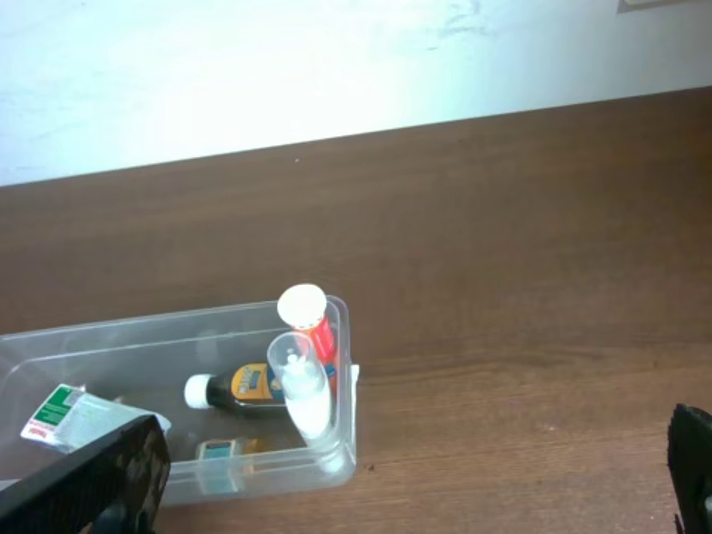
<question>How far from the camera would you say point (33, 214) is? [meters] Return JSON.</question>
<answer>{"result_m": 0.725}</answer>
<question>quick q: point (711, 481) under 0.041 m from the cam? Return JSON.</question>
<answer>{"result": false}</answer>
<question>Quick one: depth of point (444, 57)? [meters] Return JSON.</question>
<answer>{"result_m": 0.645}</answer>
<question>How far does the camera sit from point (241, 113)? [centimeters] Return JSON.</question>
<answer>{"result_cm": 70.7}</answer>
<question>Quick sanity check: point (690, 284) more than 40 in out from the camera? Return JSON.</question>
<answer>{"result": false}</answer>
